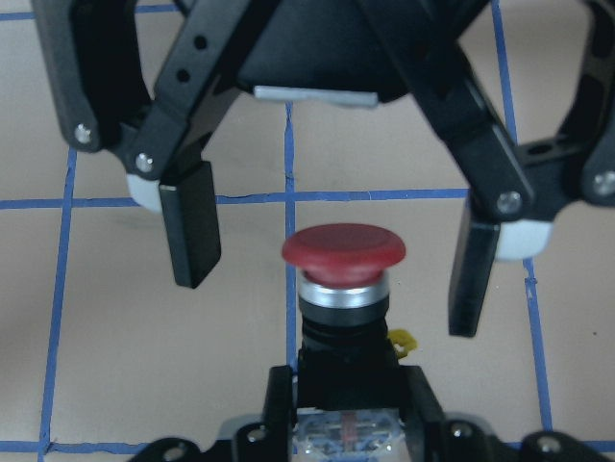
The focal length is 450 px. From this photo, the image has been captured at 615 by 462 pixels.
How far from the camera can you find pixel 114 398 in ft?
1.42

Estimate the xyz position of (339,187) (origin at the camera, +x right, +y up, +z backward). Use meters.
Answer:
(0.031, 0.048, -0.471)

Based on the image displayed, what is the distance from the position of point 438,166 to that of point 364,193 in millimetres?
85

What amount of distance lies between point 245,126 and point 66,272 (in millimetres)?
241

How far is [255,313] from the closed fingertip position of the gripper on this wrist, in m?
0.29

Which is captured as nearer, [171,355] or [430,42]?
[430,42]

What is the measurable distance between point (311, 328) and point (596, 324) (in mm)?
409

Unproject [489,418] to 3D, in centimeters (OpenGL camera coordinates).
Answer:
(16.8, -17.4, -41.7)

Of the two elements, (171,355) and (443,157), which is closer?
(171,355)

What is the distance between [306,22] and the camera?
0.10m

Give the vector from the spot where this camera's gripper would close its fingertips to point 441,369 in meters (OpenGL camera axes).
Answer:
(0.114, -0.073, -0.268)

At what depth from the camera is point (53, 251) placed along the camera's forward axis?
465mm

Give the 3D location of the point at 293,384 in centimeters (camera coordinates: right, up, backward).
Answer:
(-0.6, -5.1, -15.1)

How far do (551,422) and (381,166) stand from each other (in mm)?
296

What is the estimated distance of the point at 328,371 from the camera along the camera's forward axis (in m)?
0.14

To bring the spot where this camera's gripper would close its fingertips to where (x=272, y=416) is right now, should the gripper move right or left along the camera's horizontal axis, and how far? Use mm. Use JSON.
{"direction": "left", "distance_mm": 23}

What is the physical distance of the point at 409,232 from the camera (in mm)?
458

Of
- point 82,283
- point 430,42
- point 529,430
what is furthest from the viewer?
point 82,283

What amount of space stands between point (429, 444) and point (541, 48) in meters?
0.52

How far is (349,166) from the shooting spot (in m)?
0.48

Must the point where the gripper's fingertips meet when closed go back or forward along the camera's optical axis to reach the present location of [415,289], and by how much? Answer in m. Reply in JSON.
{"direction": "forward", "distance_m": 0.285}

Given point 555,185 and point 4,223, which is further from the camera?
point 4,223

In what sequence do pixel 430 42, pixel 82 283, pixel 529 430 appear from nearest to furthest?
pixel 430 42, pixel 529 430, pixel 82 283

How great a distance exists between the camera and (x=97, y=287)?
0.46m

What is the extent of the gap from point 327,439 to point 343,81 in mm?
107

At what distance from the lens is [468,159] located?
105mm

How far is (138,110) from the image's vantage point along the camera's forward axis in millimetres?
127
